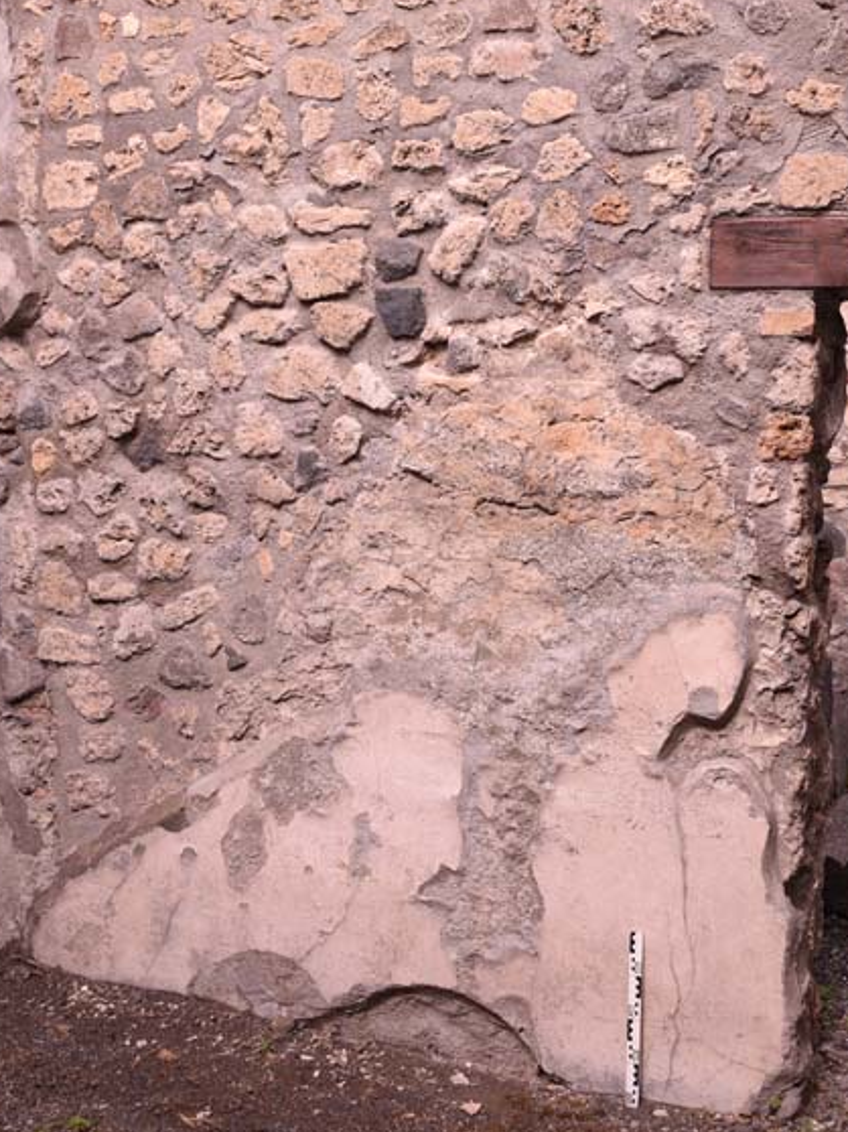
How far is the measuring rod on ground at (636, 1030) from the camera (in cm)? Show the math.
Edge pixels: (637, 931), (632, 1109)
Real size ~ 39.7 cm
Size in the image = sqrt((637 - 632)**2 + (1109 - 931)**2) = 178 px
Focal length ~ 1570 px
Distance from the camera = focal length * real size / size in the image = 1570 * 39.7 / 178 = 350.2 cm
